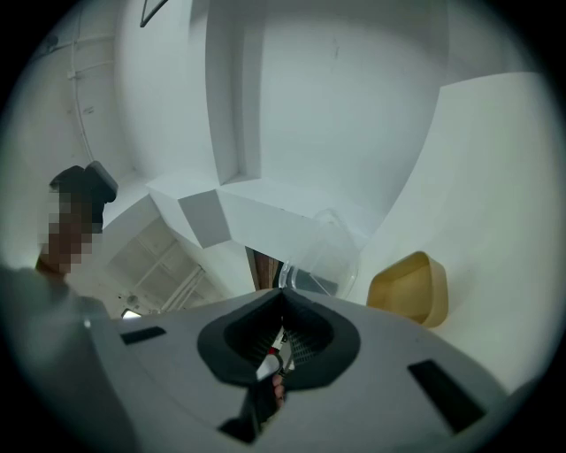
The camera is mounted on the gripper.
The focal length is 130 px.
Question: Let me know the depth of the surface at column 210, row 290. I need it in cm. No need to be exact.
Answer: 360 centimeters

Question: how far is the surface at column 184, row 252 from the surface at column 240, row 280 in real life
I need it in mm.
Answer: 1486 millimeters

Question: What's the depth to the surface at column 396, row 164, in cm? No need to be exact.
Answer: 40 centimeters

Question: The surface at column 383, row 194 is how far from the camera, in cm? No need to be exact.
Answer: 49 centimeters

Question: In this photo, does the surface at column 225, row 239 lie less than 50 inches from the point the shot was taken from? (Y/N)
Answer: Y

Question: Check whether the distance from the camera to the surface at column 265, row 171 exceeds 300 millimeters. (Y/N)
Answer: Y

